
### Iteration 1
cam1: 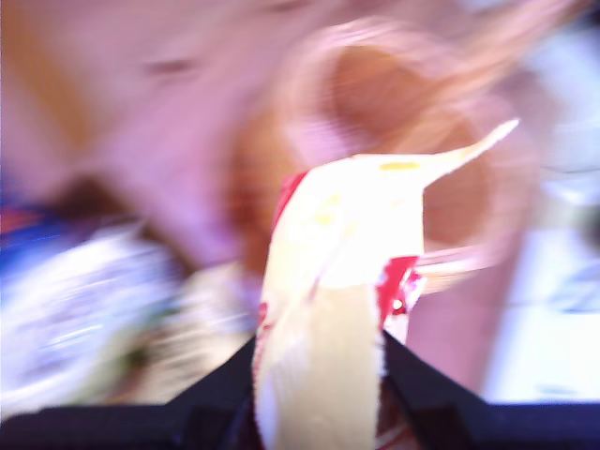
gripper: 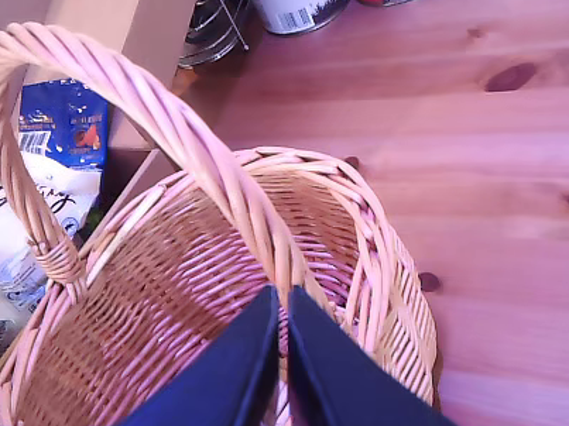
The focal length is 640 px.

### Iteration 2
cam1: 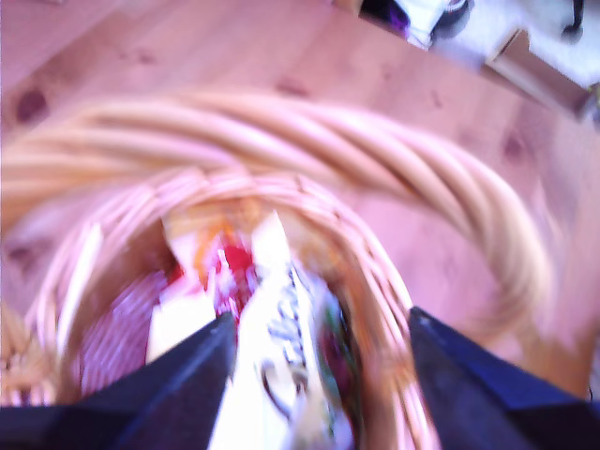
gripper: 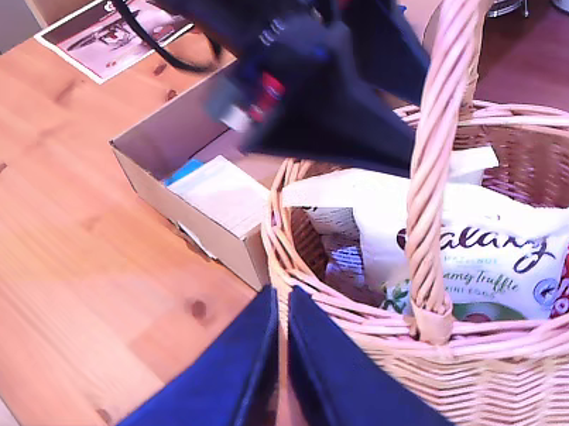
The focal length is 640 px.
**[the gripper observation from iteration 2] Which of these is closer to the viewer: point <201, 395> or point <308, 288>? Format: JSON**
{"value": "point <201, 395>"}

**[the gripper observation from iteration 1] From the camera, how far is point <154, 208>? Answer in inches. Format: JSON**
{"value_in": 14.0}

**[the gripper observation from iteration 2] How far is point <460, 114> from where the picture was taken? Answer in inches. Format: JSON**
{"value_in": 15.5}

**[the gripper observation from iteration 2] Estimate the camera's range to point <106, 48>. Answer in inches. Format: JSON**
{"value_in": 31.6}

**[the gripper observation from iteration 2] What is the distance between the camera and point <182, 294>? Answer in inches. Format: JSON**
{"value_in": 19.5}

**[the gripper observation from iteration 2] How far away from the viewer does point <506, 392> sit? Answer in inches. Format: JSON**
{"value_in": 12.1}

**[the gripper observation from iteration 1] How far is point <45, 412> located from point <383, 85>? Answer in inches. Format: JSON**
{"value_in": 14.1}

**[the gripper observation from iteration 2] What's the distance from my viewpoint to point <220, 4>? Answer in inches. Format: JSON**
{"value_in": 9.7}

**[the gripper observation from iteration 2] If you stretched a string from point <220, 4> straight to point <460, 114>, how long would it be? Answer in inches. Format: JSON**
{"value_in": 7.9}

